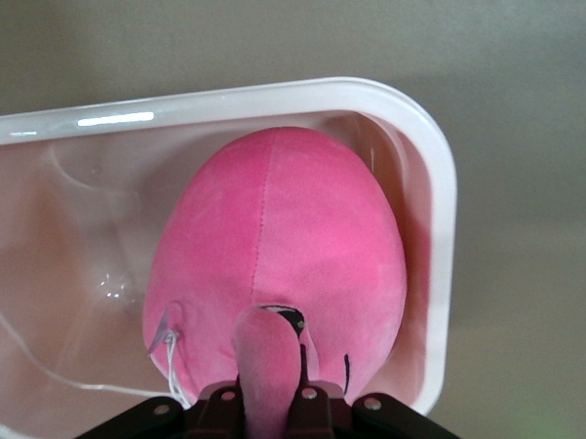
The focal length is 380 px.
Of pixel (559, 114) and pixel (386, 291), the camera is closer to pixel (386, 291).
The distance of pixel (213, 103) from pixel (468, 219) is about 25.8 centimetres.
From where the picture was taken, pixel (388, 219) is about 20.1 centimetres away.
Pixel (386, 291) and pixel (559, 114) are 23.0 centimetres apart.
